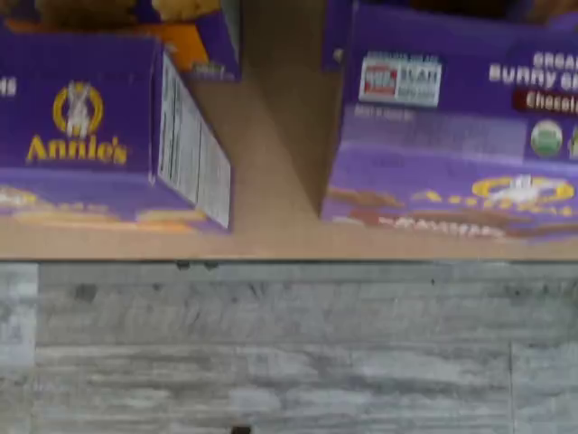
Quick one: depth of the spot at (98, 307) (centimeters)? 43.2 cm
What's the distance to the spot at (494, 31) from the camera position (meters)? 0.173 m
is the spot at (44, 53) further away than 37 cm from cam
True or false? false
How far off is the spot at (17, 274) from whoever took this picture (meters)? 0.435 m
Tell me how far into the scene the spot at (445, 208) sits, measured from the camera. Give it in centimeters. 24.8 cm
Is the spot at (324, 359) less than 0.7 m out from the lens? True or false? true
